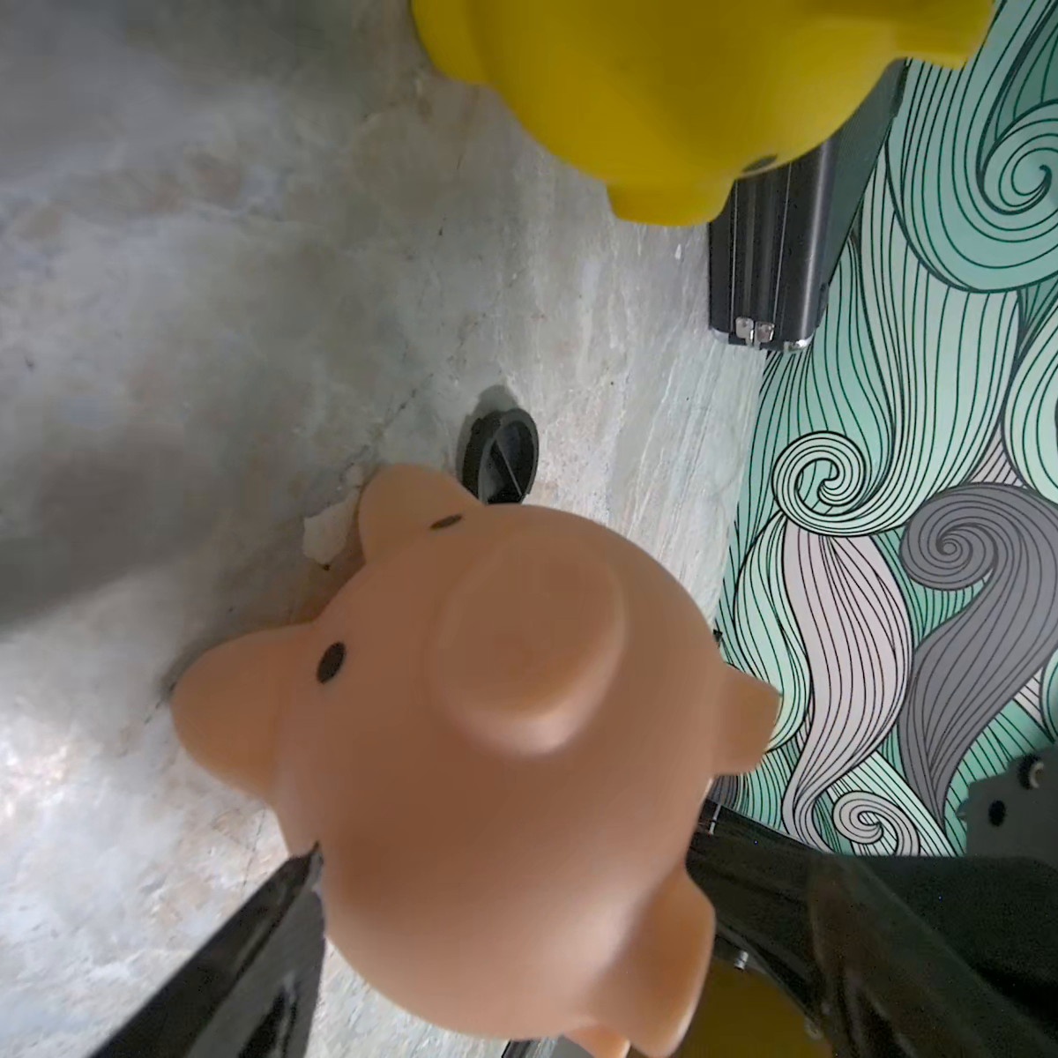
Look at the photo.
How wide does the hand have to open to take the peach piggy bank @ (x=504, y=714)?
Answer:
Something like 93 mm.
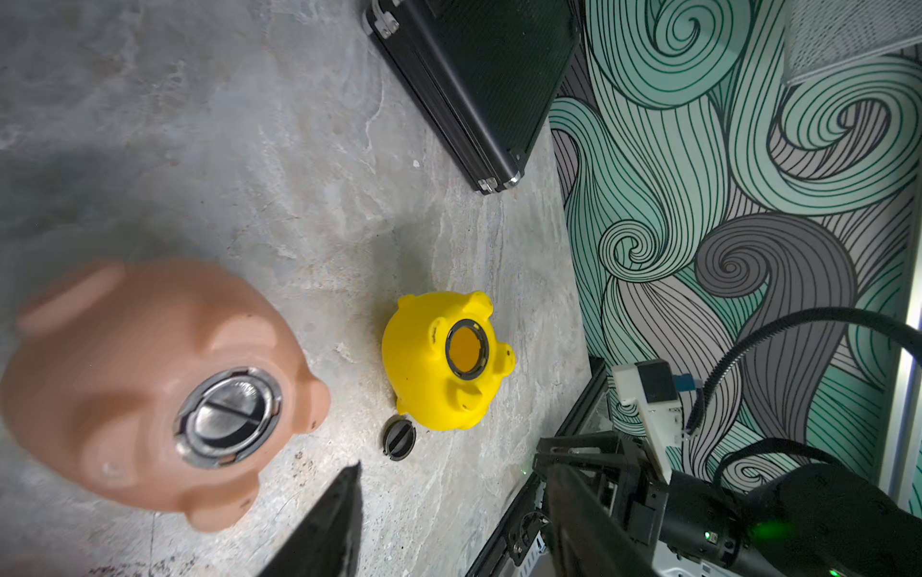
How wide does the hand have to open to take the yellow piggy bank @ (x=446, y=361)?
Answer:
Something like 116 mm.
